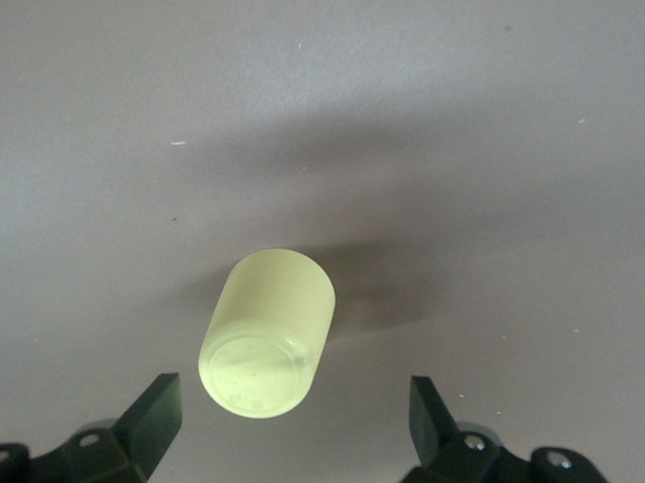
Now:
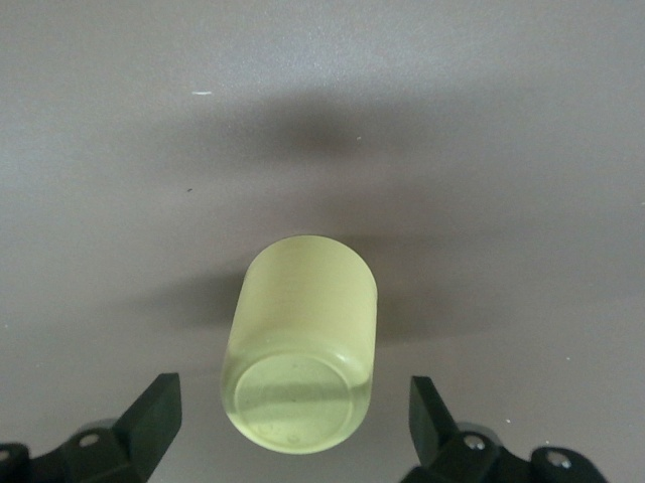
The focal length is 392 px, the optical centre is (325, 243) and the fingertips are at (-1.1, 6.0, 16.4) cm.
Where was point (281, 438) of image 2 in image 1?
[248, 405]
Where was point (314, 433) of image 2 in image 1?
[273, 399]
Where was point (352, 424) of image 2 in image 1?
[300, 391]
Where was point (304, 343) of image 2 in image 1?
[257, 329]
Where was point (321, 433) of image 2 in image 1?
[278, 399]
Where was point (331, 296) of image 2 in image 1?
[283, 295]
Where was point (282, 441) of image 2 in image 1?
[249, 408]
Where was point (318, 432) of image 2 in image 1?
[276, 398]
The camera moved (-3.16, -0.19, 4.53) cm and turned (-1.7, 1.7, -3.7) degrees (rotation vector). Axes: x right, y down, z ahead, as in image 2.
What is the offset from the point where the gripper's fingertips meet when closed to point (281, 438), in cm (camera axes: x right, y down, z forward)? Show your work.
In image 1: (248, 405)
Lens distortion: small
Corrected for the turn = (248, 405) rotated by (1.7, -1.7, 3.7) degrees = (227, 387)
Disparity in x = 227 − 281 = -54 px
Pixels from centre = 227 − 325 = -98 px
Depth = (focal length × move right − pixels from centre × move ahead) / disparity = (392 × (-3.16) − (-98) × 4.53) / (-54) = (-1238.72 − (-443.94)) / (-54) = -794.78 / (-54) = 14.7 cm
Right of the camera = (x − centre x) × depth / focal length = (281 − 325) × 14.7 / 392 = -1.6 cm
Down from the camera = (y − centre y) × depth / focal length = (438 − 243) × 14.7 / 392 = 7.3 cm
Offset = (right, down, depth) − fingertips = (-1.6, 7.3, 14.7) − (-1.1, 6.0, 16.4) = (-0.5, 1.3, -1.7) cm
Would closing now pinch that exact spot? maybe
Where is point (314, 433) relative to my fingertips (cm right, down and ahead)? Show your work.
In image 1: (273, 399)
Lens distortion: small
Corrected for the turn = (273, 399) rotated by (1.7, -1.7, 3.7) degrees = (252, 382)
Disparity in x = 252 − 314 = -62 px
Pixels from centre = 252 − 325 = -73 px
Depth = (focal length × move right − pixels from centre × move ahead) / disparity = (392 × (-3.16) − (-73) × 4.53) / (-62) = (-1238.72 − (-330.69)) / (-62) = -908.03 / (-62) = 14.6 cm
Right of the camera = (x − centre x) × depth / focal length = (314 − 325) × 14.6 / 392 = -0.4 cm
Down from the camera = (y − centre y) × depth / focal length = (433 − 243) × 14.6 / 392 = 7.1 cm
Offset = (right, down, depth) − fingertips = (-0.4, 7.1, 14.6) − (-1.1, 6.0, 16.4) = (0.7, 1.1, -1.8) cm
Would closing now pinch that exact spot? maybe
